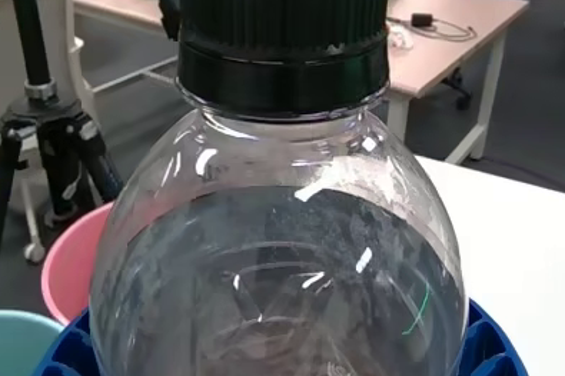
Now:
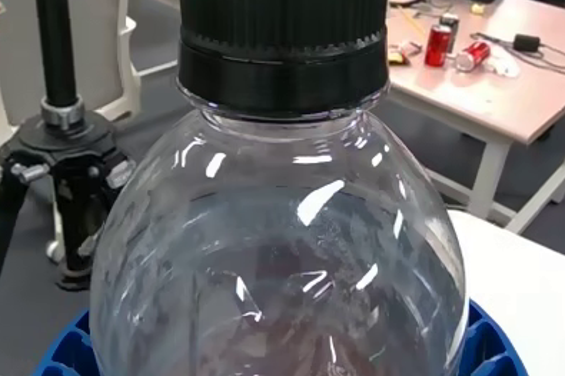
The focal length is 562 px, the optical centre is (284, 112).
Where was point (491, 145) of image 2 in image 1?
[393, 102]
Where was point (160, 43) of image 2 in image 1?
[108, 63]
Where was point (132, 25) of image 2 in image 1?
[80, 43]
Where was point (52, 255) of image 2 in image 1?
[29, 256]
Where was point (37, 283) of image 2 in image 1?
[20, 283]
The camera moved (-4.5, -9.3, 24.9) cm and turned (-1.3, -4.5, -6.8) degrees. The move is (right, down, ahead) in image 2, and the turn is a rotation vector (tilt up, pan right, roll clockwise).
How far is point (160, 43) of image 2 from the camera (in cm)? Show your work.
Match in image 1: (108, 63)
Lens distortion: small
Corrected for the turn = (108, 63) rotated by (1.3, 4.5, 6.8) degrees = (163, 34)
Parallax in y = 34 − 43 = -9 px, too small to triangulate
Estimated depth ≈ 338.7 cm
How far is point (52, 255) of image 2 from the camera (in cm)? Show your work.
Match in image 1: (29, 256)
Lens distortion: small
Corrected for the turn = (29, 256) rotated by (1.3, 4.5, 6.8) degrees = (68, 211)
Parallax in y = 211 − 255 = -44 px
Pixels from centre = 211 − 112 = 99 px
Depth = (focal length × move down − pixels from centre × move ahead) ÷ parallax = (562 × (-9.3) − 99 × 24.9) ÷ (-44) = (-5226.6 − 2465.1) ÷ (-44) = -7691.7 ÷ (-44) = 174.8 cm
